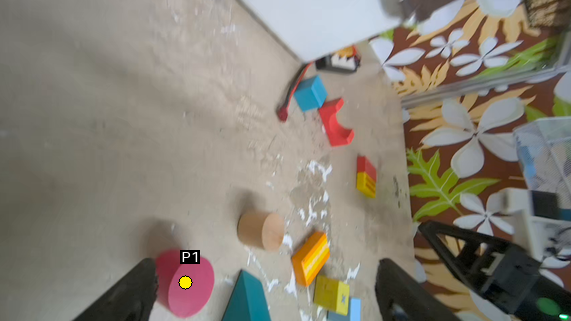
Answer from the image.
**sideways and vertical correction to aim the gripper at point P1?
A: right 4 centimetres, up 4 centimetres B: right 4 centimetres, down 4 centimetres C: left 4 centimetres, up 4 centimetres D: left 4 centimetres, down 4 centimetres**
D: left 4 centimetres, down 4 centimetres

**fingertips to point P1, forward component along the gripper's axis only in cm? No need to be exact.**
2 centimetres

